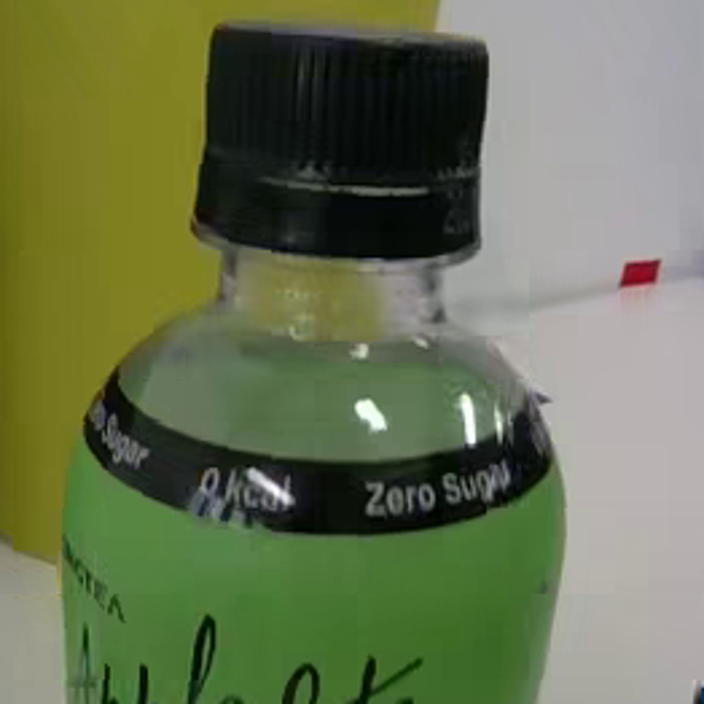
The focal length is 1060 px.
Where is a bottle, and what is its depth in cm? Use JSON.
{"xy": [313, 579], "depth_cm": 10.5}
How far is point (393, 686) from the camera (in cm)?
11.0
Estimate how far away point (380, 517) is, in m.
0.11
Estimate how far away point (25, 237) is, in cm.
32.8
